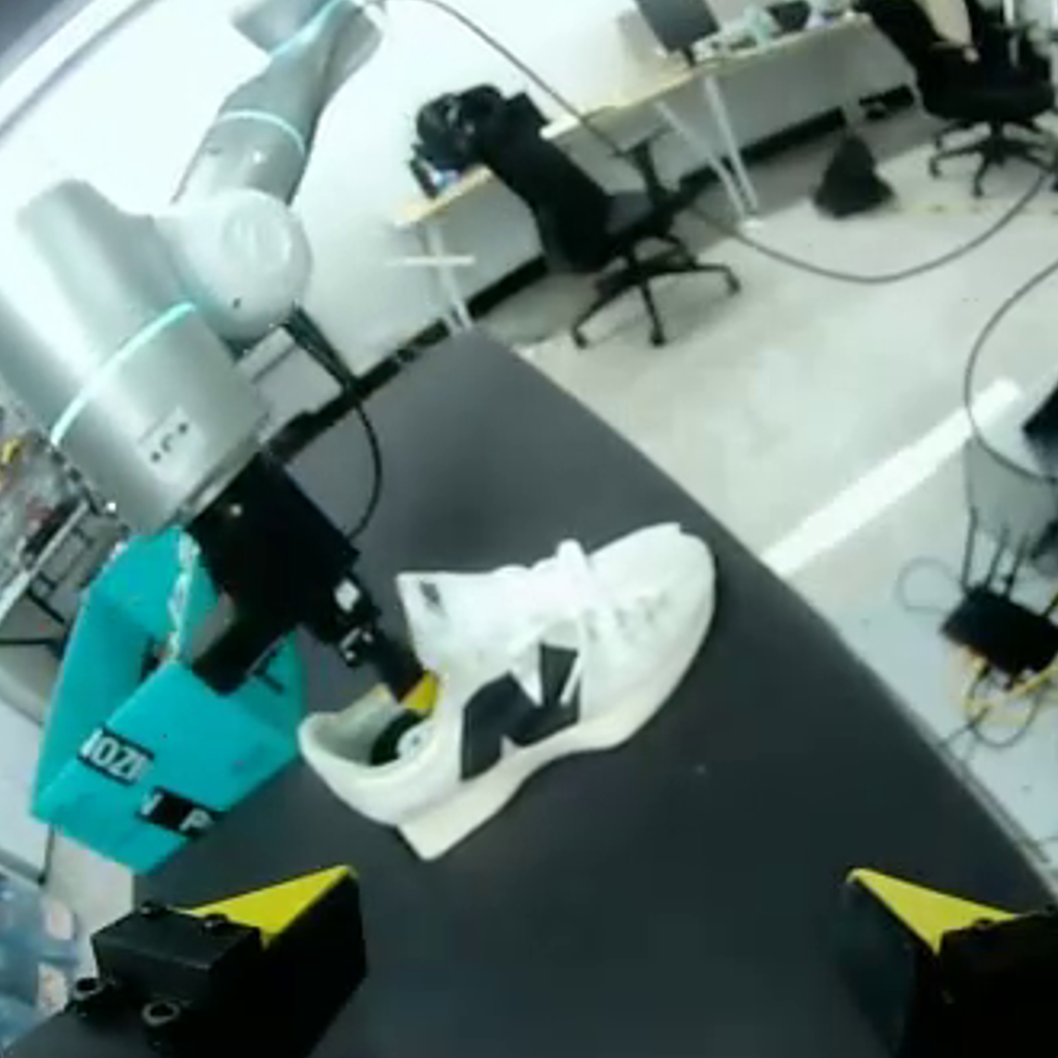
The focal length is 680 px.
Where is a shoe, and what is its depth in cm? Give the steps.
Position in the image: (556, 655)
Edges: (324, 777), (700, 542)
Span in the image = √((700 - 324)² + (777 - 542)²) = 443 px
True span ≈ 27.8 cm
Depth = focal length · true span / span in the image = 680 · 27.8 / 443 = 42.7 cm
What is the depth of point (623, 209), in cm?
206.4
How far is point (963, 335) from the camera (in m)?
1.638
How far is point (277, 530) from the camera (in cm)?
30.2
